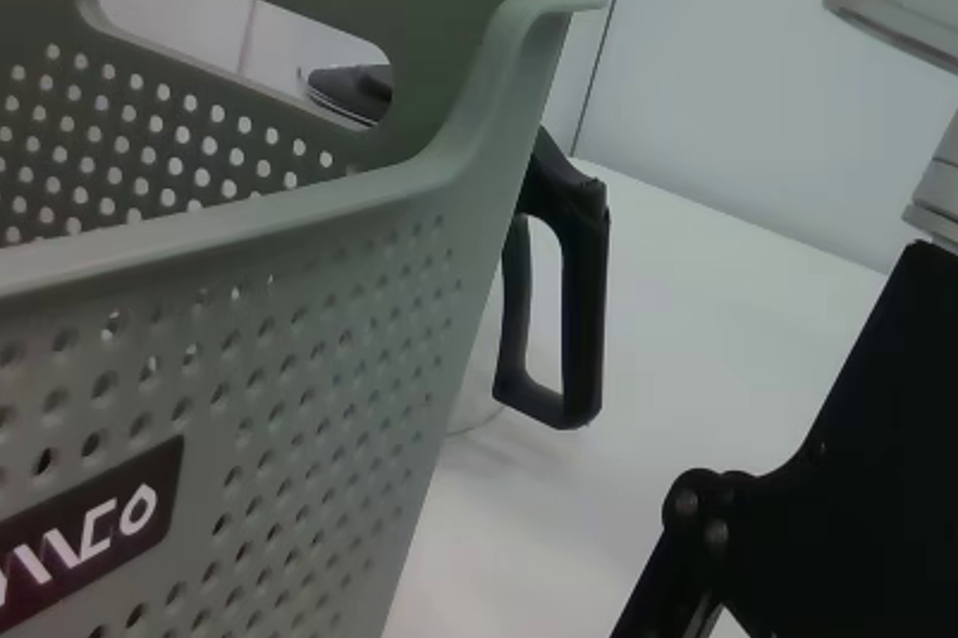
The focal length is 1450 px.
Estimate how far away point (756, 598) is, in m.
0.33
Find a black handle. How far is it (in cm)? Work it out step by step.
Pixel: (560, 194)
Opposite edges: (545, 423), (564, 156)
Size in pixels = √((564 - 545)² + (423 - 156)²) = 268 px
Actual size ≈ 9.7 cm
Depth = focal length × actual size / size in pixels = 1450 × 9.7 / 268 = 52.5 cm
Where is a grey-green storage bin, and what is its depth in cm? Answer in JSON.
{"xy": [199, 290], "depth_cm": 24.3}
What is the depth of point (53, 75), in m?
0.45
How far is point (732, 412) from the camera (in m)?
0.63
